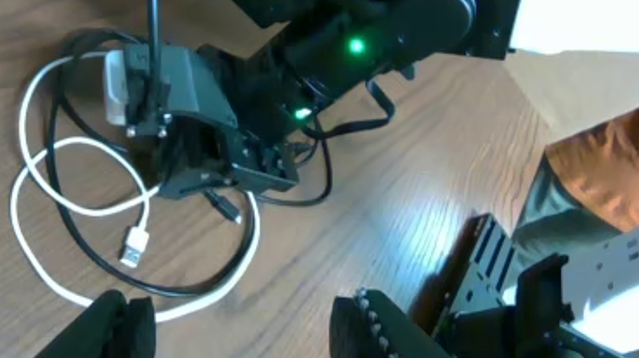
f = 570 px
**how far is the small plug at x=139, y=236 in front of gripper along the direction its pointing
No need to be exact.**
Close to 0.26m.

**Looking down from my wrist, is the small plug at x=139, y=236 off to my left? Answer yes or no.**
yes

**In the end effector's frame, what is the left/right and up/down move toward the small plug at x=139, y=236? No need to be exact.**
The gripper should go 0.08m to the left and 0.18m down.

